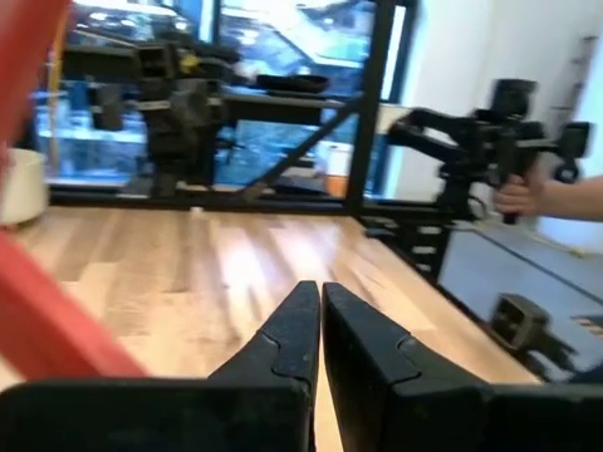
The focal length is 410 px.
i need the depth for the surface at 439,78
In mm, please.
3111 mm.
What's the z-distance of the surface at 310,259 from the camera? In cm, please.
That's 59.7 cm.
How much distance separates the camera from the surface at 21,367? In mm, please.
The depth is 90 mm.
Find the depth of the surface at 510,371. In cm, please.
Around 40.7 cm.
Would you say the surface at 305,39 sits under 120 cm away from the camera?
no
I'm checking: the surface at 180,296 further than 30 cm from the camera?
yes
